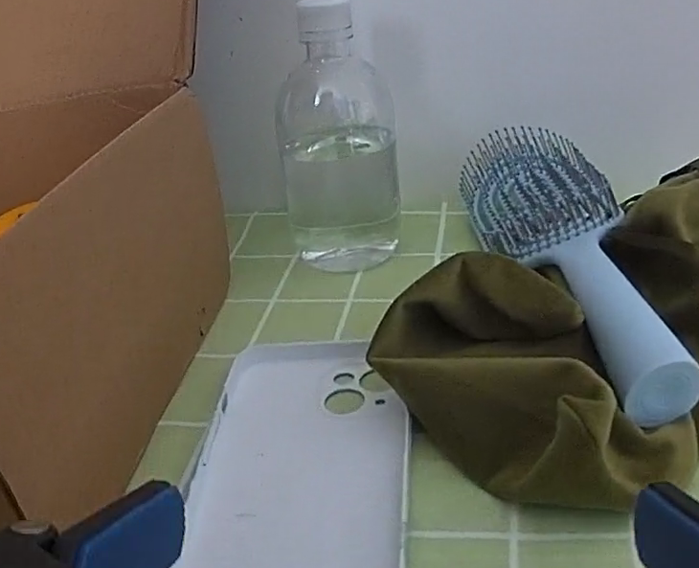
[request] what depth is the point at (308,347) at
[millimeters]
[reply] 310 mm
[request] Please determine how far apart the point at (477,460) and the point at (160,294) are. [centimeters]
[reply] 14.3 cm
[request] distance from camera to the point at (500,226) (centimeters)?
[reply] 36.5 cm
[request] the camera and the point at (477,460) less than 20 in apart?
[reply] Yes
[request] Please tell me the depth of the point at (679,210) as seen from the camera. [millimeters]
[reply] 279 mm
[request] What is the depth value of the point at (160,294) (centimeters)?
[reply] 28.6 cm
